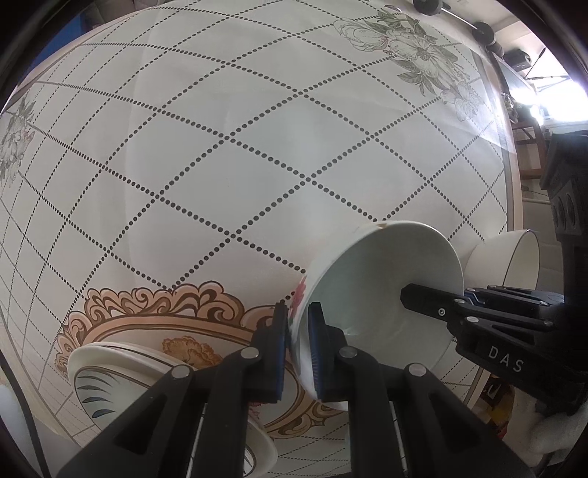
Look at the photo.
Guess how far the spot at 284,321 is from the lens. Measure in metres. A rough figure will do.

It's roughly 0.10 meters from the lens.

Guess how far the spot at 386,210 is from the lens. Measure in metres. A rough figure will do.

It's roughly 0.16 meters from the lens.

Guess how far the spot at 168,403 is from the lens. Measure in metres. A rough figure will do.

It's roughly 0.05 meters from the lens.

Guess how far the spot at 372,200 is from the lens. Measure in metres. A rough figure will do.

It's roughly 0.16 meters from the lens.

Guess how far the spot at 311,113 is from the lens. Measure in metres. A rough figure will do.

It's roughly 0.14 meters from the lens.

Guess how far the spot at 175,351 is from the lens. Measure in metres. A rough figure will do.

It's roughly 0.15 meters from the lens.

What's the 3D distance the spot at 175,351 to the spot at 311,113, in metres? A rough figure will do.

It comes to 0.21 meters.

